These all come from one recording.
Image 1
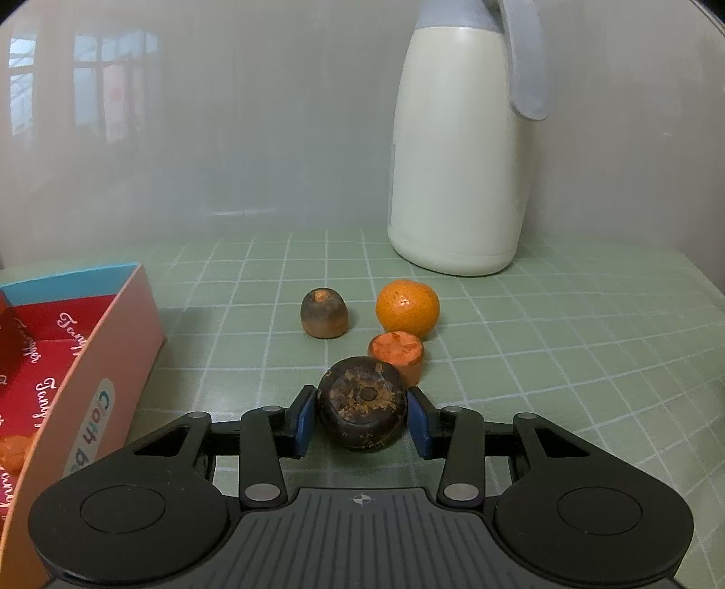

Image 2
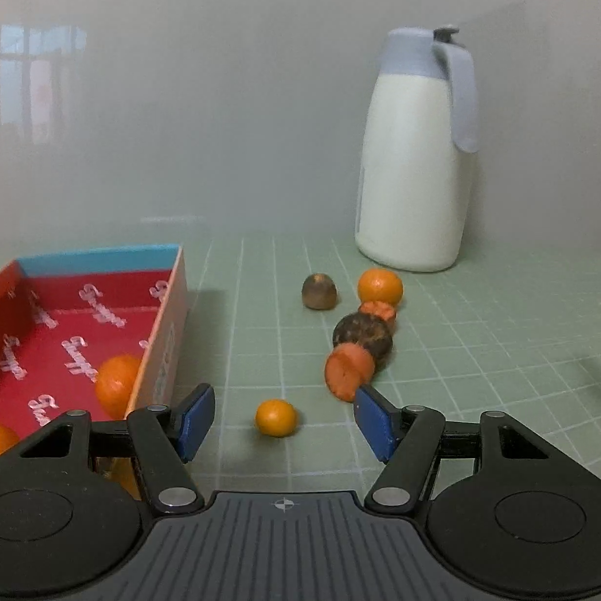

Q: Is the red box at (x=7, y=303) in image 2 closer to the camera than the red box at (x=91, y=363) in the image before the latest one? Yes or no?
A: no
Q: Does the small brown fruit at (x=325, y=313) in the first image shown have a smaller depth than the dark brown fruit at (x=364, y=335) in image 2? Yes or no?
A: yes
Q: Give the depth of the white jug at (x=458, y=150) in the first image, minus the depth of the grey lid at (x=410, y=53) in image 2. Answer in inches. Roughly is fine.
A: -2 inches
